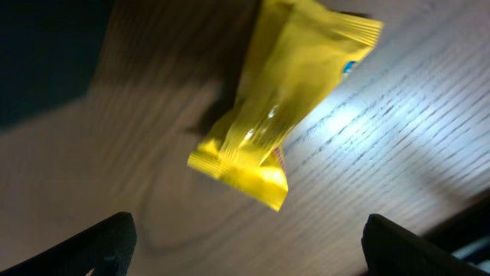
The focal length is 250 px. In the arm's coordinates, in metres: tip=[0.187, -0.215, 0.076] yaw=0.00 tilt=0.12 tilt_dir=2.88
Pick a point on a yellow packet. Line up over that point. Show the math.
Yellow packet: pixel (311, 41)
Where the gripper would land: (256, 157)
Error right in the image: about 0.027 m
Error up in the image: about 0.063 m
Image right, in the arm's axes = (cos(yaw), sin(yaw)) = (cos(0.00), sin(0.00)) = (1.000, 0.000)
Image up, in the arm's axes = (-sin(yaw), cos(yaw)) = (0.000, 1.000)
Move = error right * image right + error up * image up = 0.027 * (1.000, 0.000) + 0.063 * (0.000, 1.000) = (0.027, 0.063) m
Target = tip + move = (0.187, -0.215) + (0.027, 0.063) = (0.214, -0.152) m
Distance to move = sqrt(0.027^2 + 0.063^2) = 0.069 m
Lined up before the move (within 0.02 m)? 0.069 >= 0.02, so no
